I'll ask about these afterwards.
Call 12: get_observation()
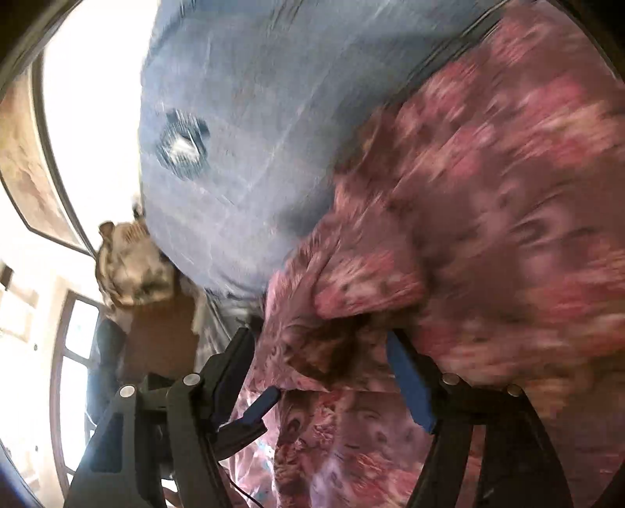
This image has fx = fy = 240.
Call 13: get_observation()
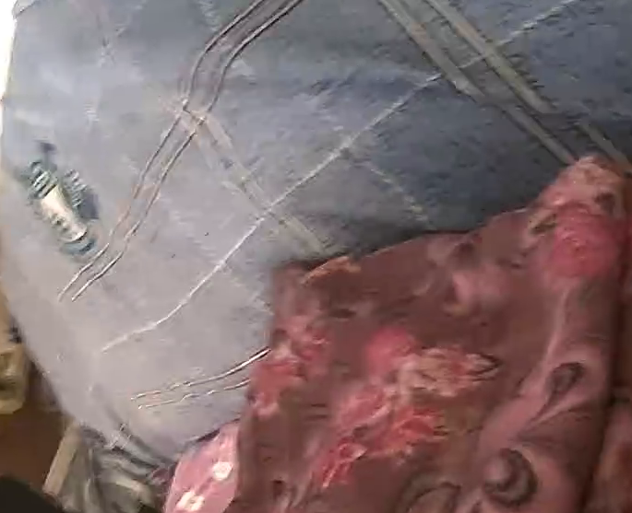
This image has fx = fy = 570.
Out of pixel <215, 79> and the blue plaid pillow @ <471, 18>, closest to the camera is the blue plaid pillow @ <471, 18>.
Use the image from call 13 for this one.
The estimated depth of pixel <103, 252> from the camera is 48 cm.
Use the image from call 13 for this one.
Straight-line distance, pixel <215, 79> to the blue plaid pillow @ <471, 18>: 14 cm.
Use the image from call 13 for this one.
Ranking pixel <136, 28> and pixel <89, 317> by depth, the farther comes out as pixel <89, 317>.
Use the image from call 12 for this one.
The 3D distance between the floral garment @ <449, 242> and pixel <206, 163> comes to 36 cm.
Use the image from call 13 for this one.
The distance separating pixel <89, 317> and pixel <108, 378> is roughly 10 cm.
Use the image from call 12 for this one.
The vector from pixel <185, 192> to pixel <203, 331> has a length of 44 cm.
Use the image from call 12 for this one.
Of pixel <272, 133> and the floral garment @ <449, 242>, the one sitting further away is pixel <272, 133>.
